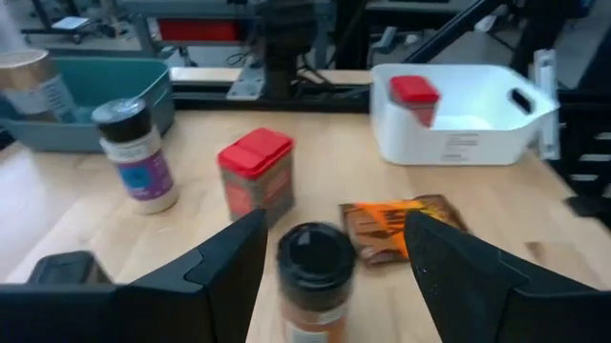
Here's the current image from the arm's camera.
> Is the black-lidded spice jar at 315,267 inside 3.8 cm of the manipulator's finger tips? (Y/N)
N.
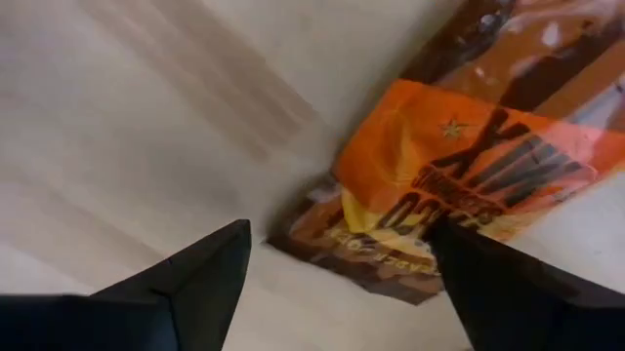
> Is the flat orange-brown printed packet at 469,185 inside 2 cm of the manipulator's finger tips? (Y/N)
N.
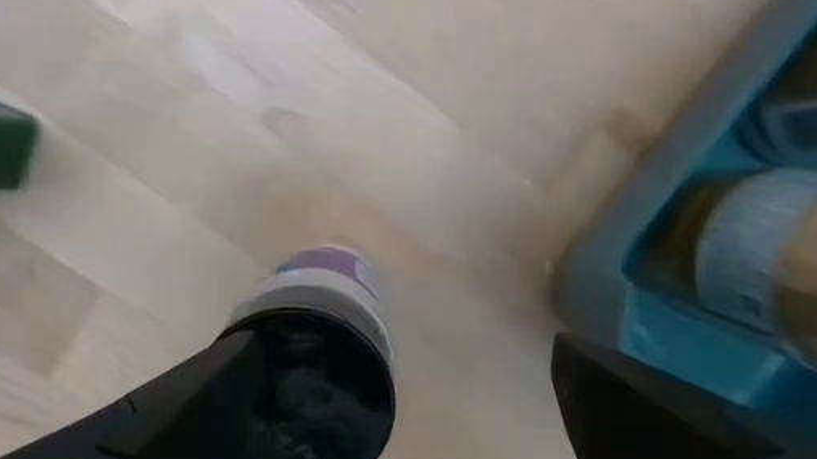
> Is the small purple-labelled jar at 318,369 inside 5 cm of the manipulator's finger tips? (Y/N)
Y.
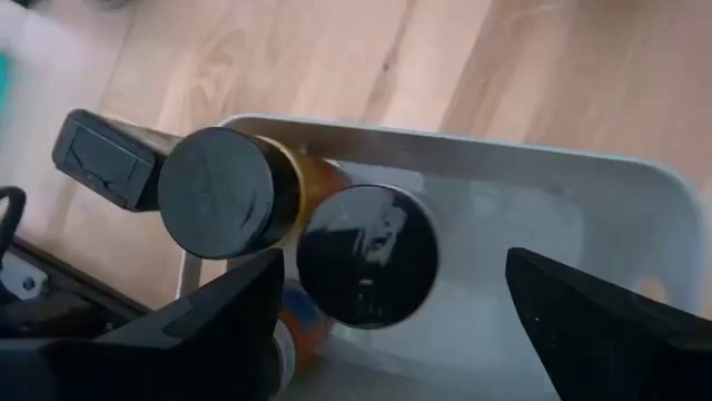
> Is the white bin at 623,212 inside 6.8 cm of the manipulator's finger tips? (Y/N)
N.
